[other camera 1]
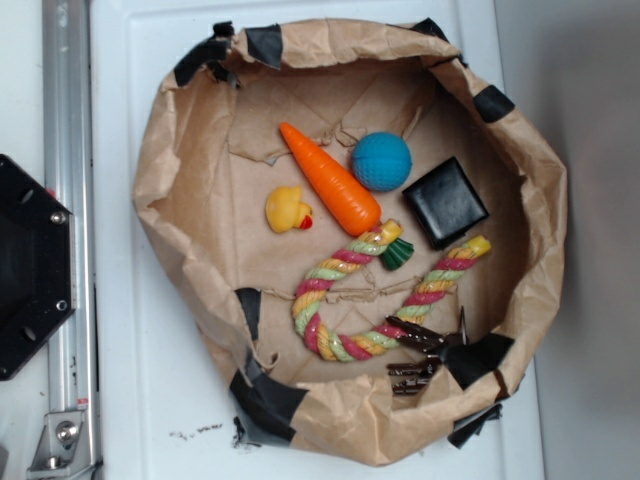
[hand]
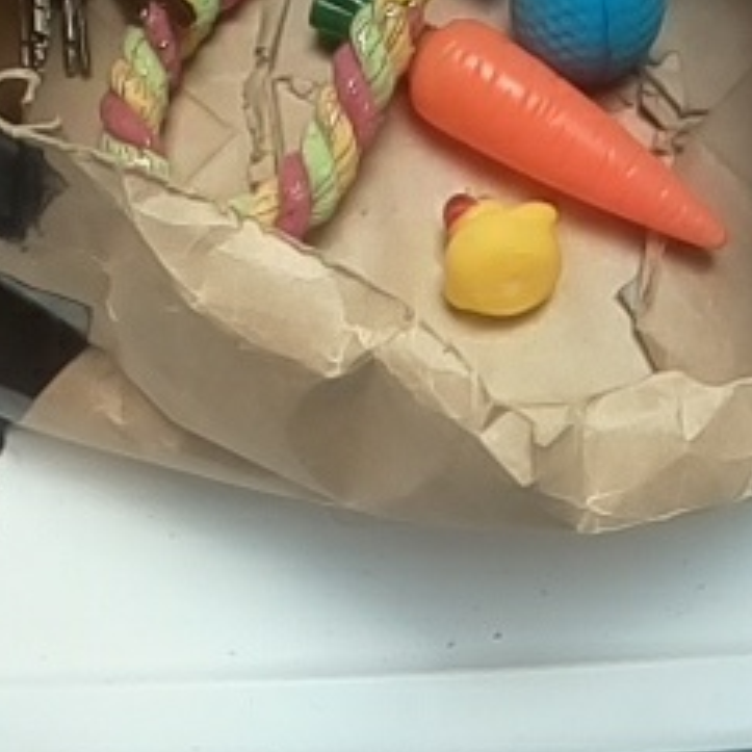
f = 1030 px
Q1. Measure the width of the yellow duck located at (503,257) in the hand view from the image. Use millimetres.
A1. 31mm

